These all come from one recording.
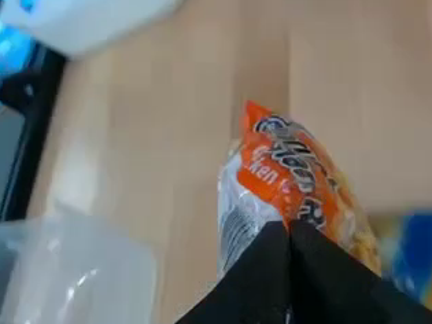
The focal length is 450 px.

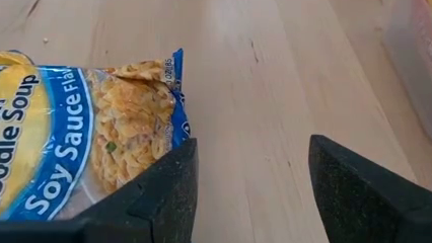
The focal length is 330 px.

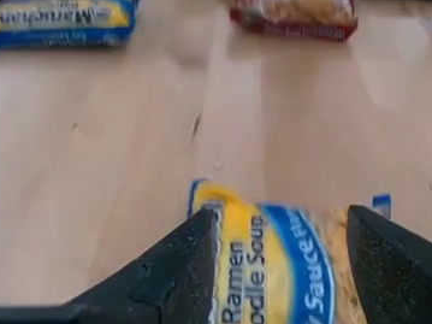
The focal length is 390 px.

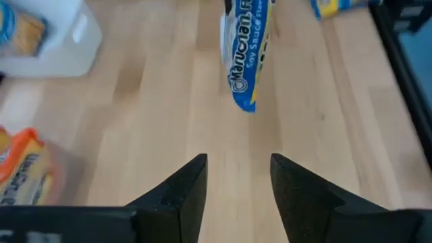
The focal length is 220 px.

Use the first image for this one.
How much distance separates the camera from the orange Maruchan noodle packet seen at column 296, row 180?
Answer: The camera is 13 cm from the orange Maruchan noodle packet seen at column 296, row 180.
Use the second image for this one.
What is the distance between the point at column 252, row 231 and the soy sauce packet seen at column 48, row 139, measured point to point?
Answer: Looks like 10 cm.
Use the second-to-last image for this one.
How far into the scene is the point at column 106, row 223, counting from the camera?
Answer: Looks like 23 cm.
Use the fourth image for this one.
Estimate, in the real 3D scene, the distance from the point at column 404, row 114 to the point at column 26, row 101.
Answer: My estimate is 64 cm.
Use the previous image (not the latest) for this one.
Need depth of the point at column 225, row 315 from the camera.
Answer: 16 cm or so.
